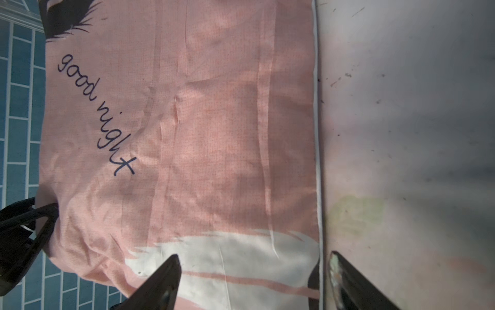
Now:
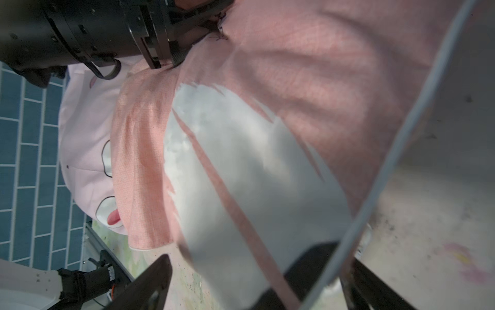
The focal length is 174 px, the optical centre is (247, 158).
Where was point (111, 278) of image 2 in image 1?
out of view
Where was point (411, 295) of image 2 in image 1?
out of view
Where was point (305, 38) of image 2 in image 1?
moved
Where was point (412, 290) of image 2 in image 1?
out of view
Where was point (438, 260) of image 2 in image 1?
out of view
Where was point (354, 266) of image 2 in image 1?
on the gripper
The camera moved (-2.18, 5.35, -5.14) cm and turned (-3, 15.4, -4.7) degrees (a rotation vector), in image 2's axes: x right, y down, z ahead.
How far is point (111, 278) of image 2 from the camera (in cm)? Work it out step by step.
Same point in image 1: out of view, so can't triangulate
Depth ≈ 46.9 cm
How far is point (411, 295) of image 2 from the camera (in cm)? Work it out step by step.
Same point in image 1: out of view, so can't triangulate
Depth ≈ 14.4 cm
